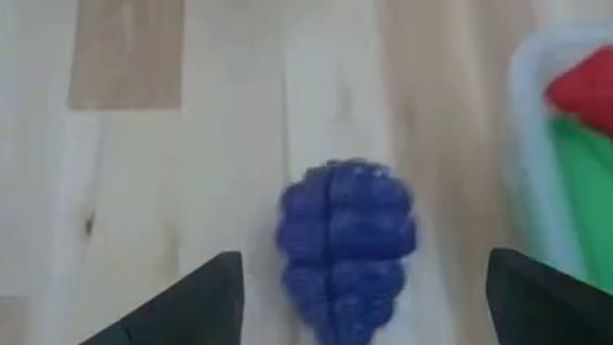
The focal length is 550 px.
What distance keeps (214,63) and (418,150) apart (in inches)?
3.78

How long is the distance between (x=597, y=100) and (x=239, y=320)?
6.05 inches

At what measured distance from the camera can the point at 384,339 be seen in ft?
0.667

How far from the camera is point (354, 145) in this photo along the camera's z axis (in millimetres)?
231

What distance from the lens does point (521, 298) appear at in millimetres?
90

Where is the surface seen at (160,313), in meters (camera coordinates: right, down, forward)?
(-0.020, 0.020, 0.076)

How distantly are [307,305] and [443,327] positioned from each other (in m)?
0.060

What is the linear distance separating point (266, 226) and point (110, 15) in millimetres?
119

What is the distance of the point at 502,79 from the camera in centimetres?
25.0

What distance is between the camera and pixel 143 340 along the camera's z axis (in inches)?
2.70

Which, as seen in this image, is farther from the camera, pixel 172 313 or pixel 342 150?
pixel 342 150

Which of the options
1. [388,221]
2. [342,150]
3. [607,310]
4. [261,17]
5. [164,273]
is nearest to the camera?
[607,310]

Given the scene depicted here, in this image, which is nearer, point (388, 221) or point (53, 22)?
point (388, 221)

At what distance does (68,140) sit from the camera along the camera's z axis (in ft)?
0.725

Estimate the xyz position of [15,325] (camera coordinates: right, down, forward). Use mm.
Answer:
(-103, 54, 194)

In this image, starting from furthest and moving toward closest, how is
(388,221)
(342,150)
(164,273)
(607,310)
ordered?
(342,150) → (164,273) → (388,221) → (607,310)

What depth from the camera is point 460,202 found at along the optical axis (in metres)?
0.226

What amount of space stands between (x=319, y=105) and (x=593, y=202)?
114 mm

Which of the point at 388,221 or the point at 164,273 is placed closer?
the point at 388,221

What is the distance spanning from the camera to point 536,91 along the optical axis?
189mm

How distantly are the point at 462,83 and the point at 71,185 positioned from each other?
0.563 ft

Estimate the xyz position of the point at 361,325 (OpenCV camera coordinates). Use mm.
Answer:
(18, 50, 177)

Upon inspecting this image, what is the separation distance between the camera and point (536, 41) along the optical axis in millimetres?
195
